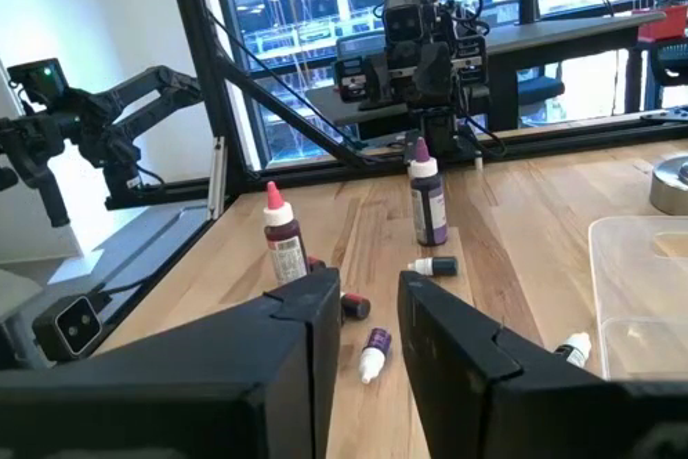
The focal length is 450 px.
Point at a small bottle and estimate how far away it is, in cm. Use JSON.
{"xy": [282, 224], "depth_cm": 42.2}
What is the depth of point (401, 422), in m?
0.287
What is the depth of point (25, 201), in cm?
267.8
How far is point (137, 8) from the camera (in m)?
2.813
